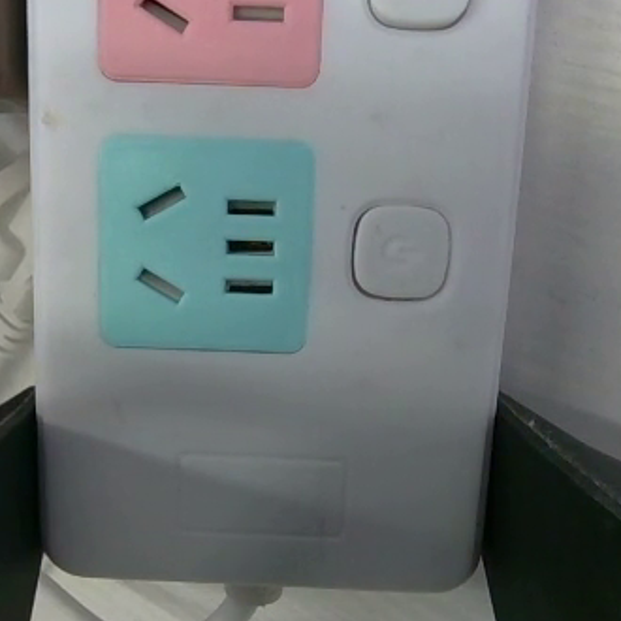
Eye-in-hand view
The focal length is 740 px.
### What does the socket at x=204, y=219 measure across (centimetres)? No need to be exact.
3

